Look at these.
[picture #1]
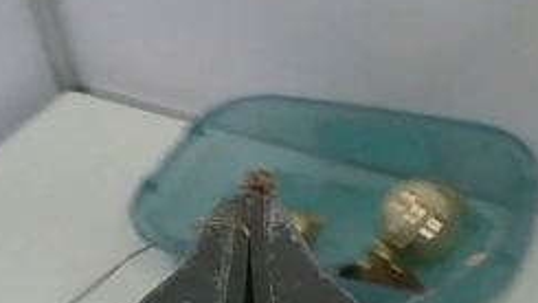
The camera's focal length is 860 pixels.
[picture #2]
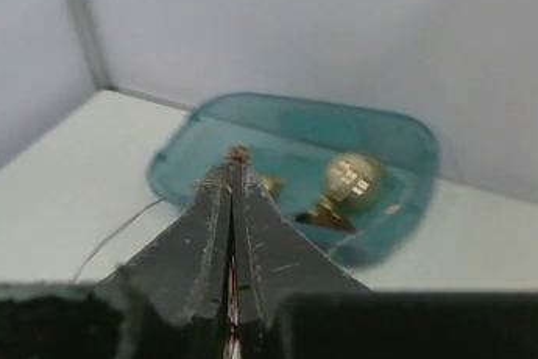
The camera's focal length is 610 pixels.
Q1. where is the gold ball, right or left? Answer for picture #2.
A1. right

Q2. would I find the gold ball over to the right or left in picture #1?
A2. right

